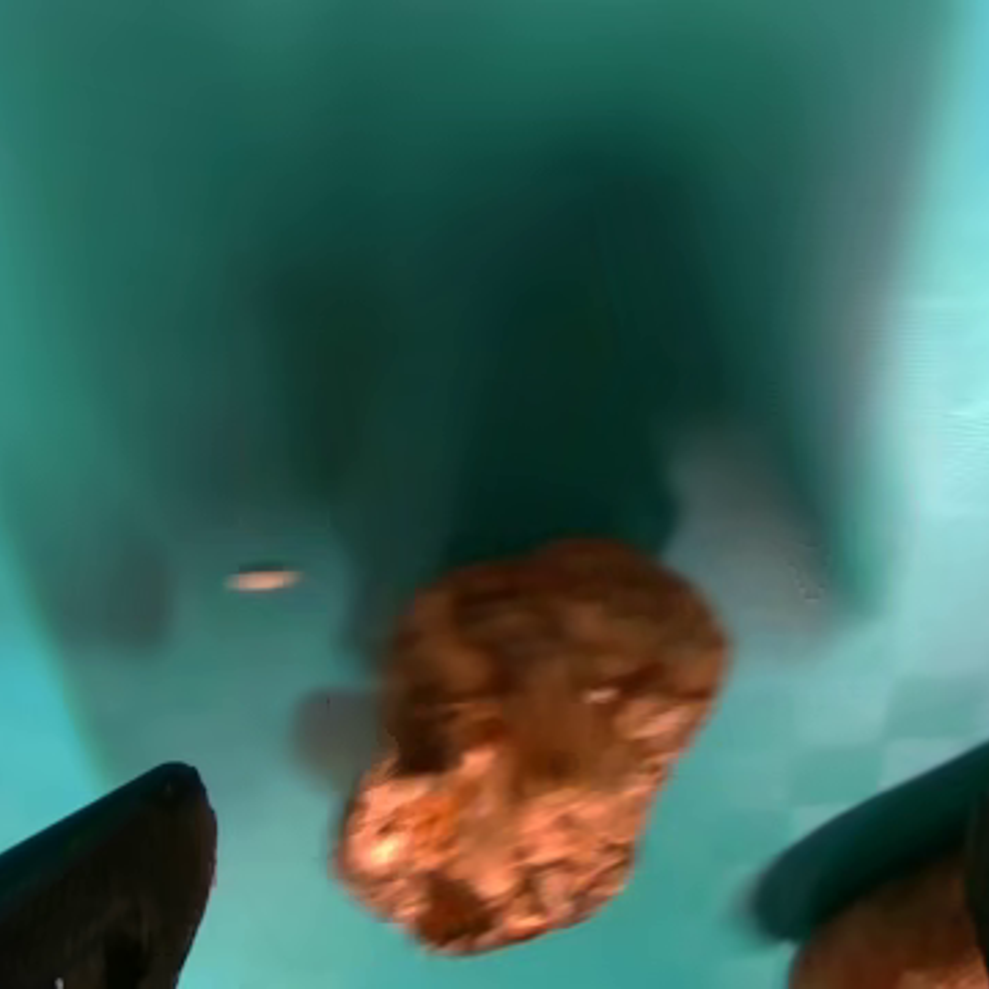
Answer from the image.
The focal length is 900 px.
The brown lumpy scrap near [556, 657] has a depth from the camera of 0.09 metres.
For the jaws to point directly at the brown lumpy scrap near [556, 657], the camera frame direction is up.
